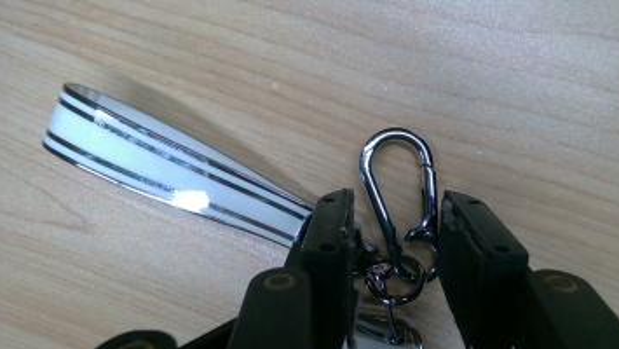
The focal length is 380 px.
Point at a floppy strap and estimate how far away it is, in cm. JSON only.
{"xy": [163, 164], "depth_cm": 9.8}
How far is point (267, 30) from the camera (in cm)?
10.9
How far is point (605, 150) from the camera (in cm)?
11.1
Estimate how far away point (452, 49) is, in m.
0.108
